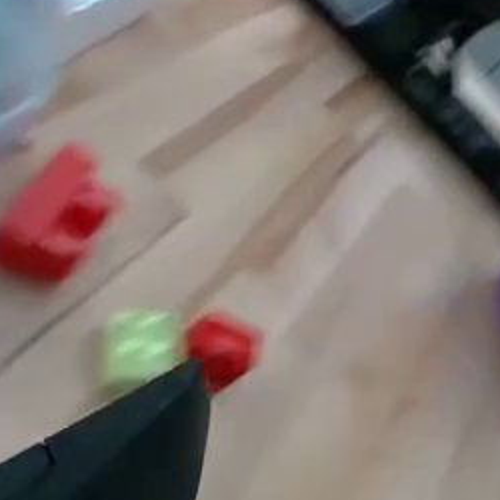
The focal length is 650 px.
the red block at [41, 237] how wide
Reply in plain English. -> My estimate is 37 millimetres.
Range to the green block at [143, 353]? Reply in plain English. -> Depth: 298 millimetres.
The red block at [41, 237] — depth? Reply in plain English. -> Approximately 286 millimetres.
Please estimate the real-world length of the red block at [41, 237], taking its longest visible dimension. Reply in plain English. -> It's about 63 millimetres long.
